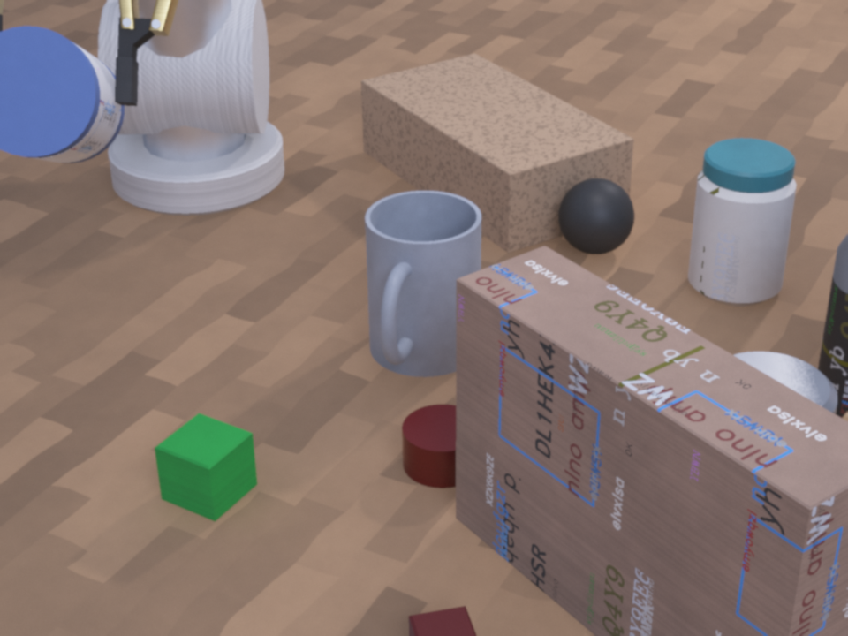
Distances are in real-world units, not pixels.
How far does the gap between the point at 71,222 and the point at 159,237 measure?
0.079 m

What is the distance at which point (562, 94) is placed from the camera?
1326mm

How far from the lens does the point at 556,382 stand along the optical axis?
670 millimetres

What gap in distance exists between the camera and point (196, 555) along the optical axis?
0.771 meters

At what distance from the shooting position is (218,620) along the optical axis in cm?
72.7

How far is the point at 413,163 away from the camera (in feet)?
3.766

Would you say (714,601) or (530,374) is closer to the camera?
(714,601)

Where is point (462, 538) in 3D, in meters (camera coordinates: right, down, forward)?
(0.021, 0.122, 0.781)

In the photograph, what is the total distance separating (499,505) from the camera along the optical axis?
750 millimetres

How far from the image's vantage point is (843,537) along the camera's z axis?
1.907ft

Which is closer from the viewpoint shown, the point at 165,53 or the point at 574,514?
the point at 574,514

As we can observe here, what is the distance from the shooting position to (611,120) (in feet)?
4.176

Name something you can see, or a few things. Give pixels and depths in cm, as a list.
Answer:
- ball (596, 215): 102.2 cm
- bottle (54, 98): 67.4 cm

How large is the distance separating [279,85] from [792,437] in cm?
86.1

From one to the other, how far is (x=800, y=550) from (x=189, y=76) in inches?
26.35

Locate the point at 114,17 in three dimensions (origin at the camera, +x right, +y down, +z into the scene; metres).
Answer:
(-0.239, -0.232, 1.085)

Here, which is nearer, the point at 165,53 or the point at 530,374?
the point at 530,374

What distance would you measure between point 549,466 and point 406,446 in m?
0.140
